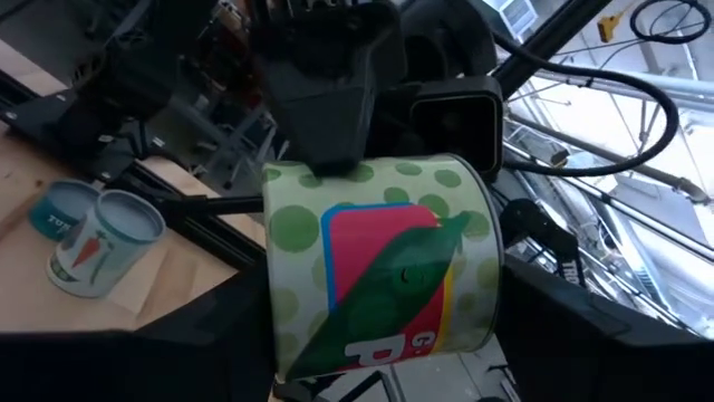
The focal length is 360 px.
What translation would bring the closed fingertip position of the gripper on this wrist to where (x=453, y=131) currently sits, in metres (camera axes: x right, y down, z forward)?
(0.041, -0.059, 0.088)

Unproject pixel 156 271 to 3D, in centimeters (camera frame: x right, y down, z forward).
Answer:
(-24.6, 8.2, 43.4)

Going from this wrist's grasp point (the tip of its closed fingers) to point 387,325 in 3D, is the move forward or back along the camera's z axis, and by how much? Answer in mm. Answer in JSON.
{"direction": "back", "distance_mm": 25}

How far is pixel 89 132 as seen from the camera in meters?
0.44

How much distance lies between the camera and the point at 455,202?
92 millimetres

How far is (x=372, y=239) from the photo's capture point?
8.4cm

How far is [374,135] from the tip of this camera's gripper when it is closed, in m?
0.10

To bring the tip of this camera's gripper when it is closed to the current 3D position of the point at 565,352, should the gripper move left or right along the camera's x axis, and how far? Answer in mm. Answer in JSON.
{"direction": "right", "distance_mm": 30}

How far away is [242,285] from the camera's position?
0.254 ft

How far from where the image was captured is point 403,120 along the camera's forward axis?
197 mm

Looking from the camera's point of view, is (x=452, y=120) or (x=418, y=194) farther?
(x=452, y=120)

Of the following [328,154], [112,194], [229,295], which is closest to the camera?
[229,295]

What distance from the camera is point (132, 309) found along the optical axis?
369 mm

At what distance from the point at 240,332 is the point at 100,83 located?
0.46 metres

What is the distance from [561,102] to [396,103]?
4.14 meters

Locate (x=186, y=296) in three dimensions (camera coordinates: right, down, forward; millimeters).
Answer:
(-213, 113, 443)

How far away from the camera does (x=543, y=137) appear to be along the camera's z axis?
156.40 inches

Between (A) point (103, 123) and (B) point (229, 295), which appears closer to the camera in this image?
(B) point (229, 295)

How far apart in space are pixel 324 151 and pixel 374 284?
3.9 centimetres

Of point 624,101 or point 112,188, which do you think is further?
point 624,101

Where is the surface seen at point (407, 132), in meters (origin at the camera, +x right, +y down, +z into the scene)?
(0.025, -0.038, 0.192)

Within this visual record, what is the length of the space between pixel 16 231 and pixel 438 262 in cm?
42.0

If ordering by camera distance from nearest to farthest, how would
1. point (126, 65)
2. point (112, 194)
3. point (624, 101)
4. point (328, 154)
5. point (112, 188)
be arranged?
point (328, 154) < point (112, 194) < point (126, 65) < point (112, 188) < point (624, 101)

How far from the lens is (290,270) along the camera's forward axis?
0.260ft

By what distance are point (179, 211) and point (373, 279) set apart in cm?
50.6

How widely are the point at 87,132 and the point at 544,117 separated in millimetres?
4311

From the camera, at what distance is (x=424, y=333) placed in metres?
0.09
